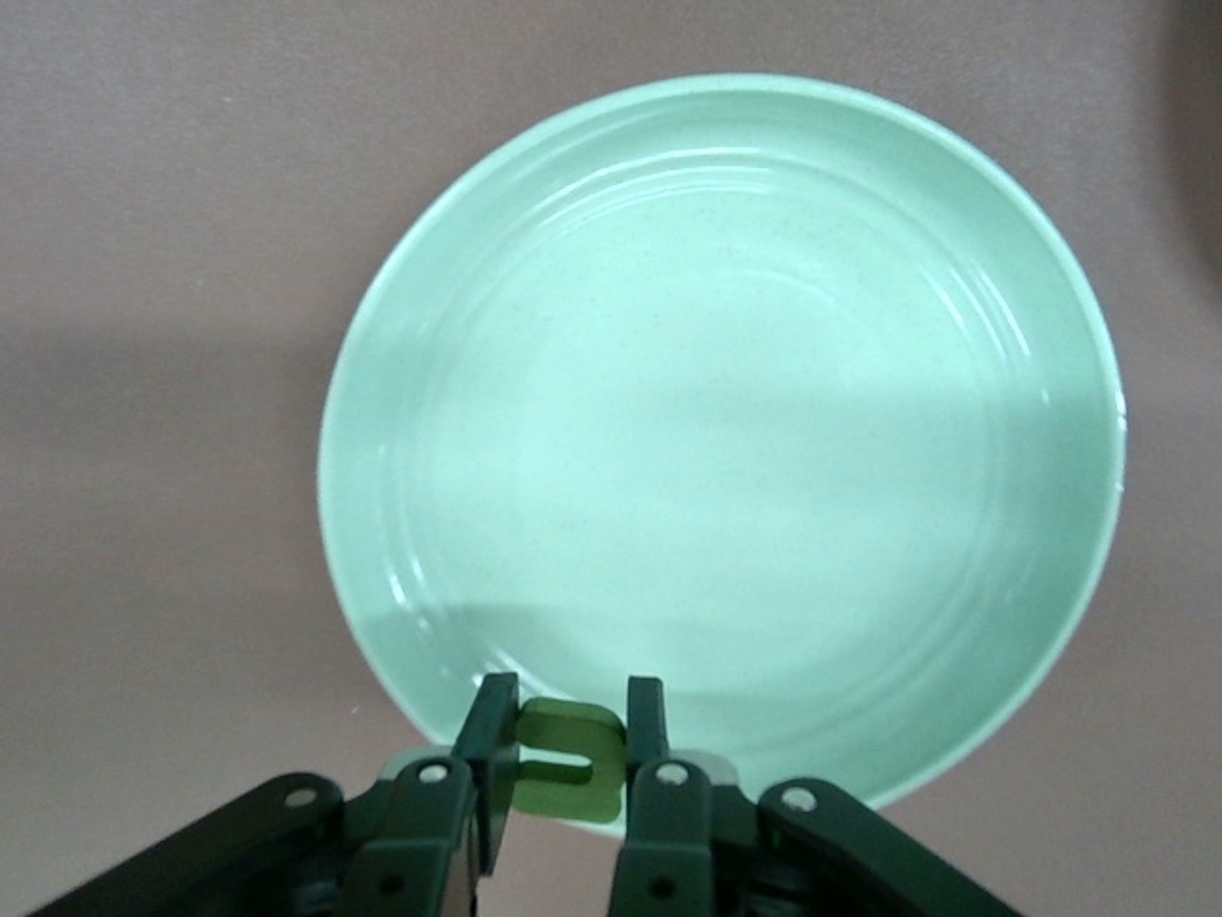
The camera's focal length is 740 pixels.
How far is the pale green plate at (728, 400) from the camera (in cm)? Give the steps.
True size: about 19.1 cm
Edges: (339, 364), (1119, 491)
Apparent size = sqrt((1119 - 339)^2 + (491 - 364)^2) = 790 px
Depth = focal length * true size / apparent size = 740 * 19.1 / 790 = 17.9 cm
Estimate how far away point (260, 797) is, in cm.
11.0
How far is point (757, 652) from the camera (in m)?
0.22
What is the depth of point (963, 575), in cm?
21.0
